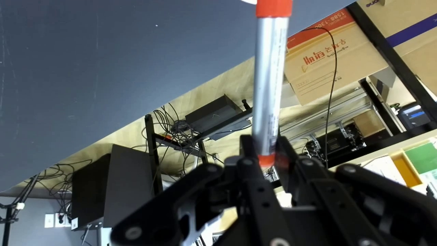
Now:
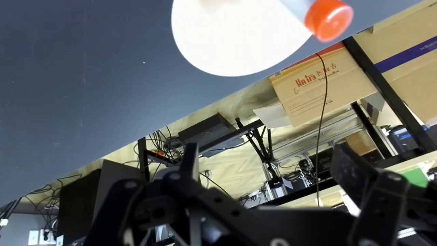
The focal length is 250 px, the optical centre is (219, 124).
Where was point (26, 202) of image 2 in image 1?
[40, 187]
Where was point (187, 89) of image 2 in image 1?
[200, 56]
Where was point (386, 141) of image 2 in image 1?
[396, 120]
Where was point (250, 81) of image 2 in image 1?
hidden
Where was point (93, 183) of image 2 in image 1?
[103, 168]
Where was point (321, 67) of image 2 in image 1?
[330, 43]
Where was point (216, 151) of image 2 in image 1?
[223, 134]
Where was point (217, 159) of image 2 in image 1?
[225, 141]
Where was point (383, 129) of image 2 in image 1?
[393, 108]
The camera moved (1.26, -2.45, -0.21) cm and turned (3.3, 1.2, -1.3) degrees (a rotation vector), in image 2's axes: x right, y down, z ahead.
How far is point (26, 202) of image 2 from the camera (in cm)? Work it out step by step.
In image 1: (40, 187)
Lens distortion: small
Without the rotation = (40, 187) rotated by (-3.3, -1.2, 1.3) degrees = (27, 199)
Parallax in y = 199 - 202 = -3 px, too small to triangulate
Estimated depth ~ 222.4 cm
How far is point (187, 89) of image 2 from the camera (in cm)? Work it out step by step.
In image 1: (200, 56)
Lens distortion: small
Without the rotation = (200, 56) rotated by (-3.3, -1.2, 1.3) degrees = (196, 71)
Parallax in y = 71 - 89 = -18 px
Pixels from centre = 71 - 124 = -53 px
Depth = (focal length * move down - pixels from centre * move ahead) / parallax = (250 * (-2.45) - (-53) * (-0.21)) / (-18) = (-612.5 - 11.13) / (-18) = -623.63 / (-18) = 34.6 cm
